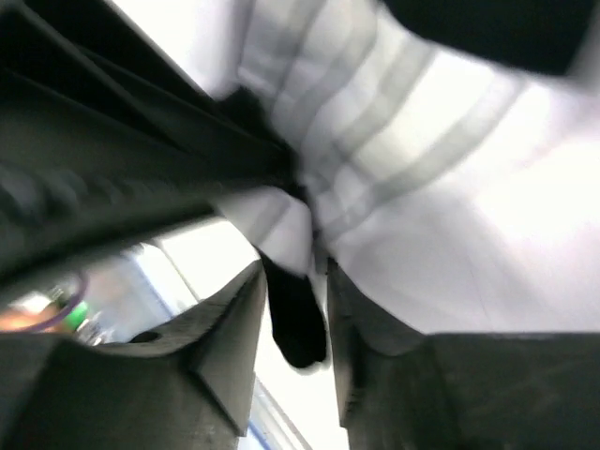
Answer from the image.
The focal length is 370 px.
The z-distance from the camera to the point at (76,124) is three inches.
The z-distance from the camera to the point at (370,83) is four inches.
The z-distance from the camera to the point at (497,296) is four inches.
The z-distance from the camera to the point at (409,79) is four inches.
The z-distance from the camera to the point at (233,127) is five inches.
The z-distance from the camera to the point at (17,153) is three inches.
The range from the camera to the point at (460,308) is five inches.
